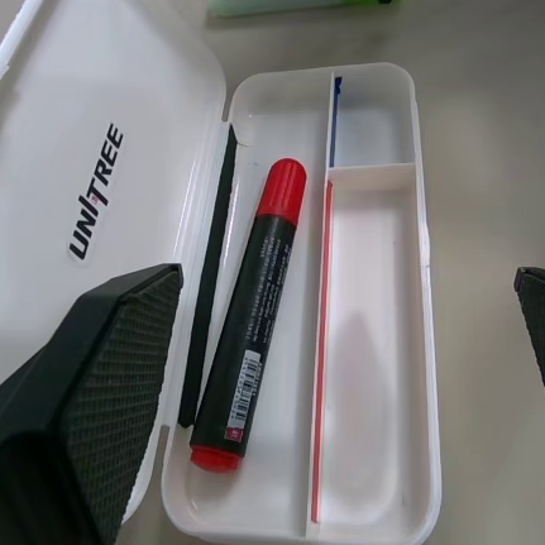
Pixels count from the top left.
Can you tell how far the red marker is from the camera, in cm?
about 15.8 cm

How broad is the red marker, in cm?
about 1.6 cm

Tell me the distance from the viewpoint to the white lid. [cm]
about 16.8 cm

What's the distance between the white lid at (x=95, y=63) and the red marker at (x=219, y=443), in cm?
about 13.3 cm

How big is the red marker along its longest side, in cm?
about 12.3 cm

